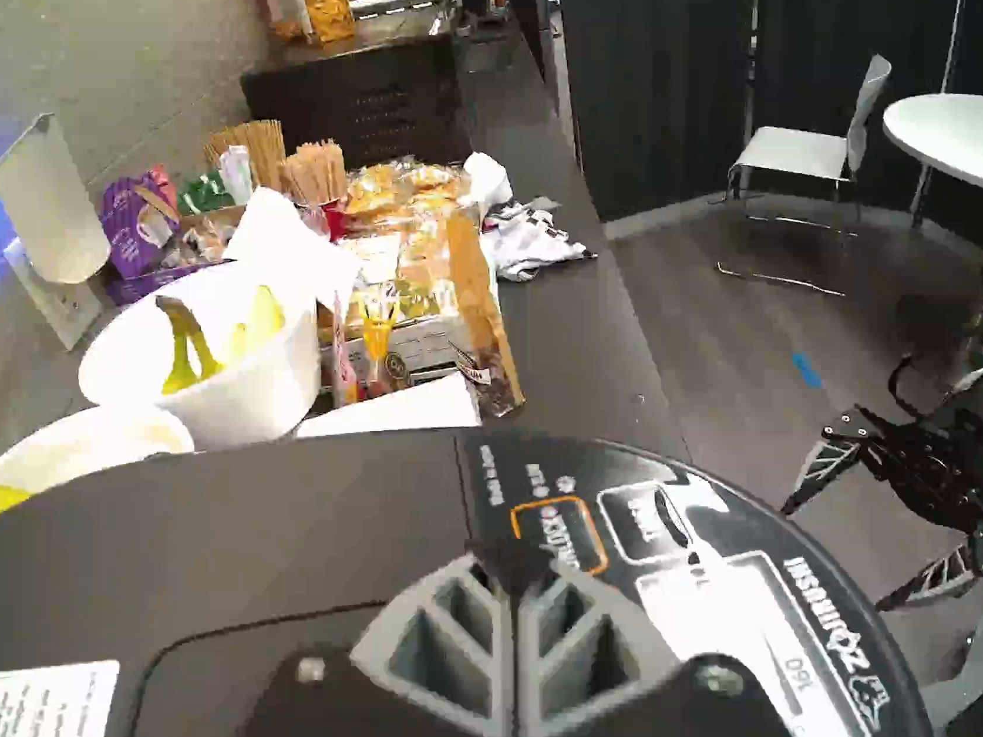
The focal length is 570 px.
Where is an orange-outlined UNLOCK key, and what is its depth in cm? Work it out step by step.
Position in the image: (559, 522)
Endpoints: (522, 503), (604, 547)
Apparent size = sqrt((604 - 522)^2 + (547 - 503)^2) = 93 px
Actual size ≈ 2.2 cm
Depth = focal length * actual size / apparent size = 570 * 2.2 / 93 = 13.5 cm
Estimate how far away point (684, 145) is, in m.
2.887
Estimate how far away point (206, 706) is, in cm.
10.1
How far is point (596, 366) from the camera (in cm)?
66.2
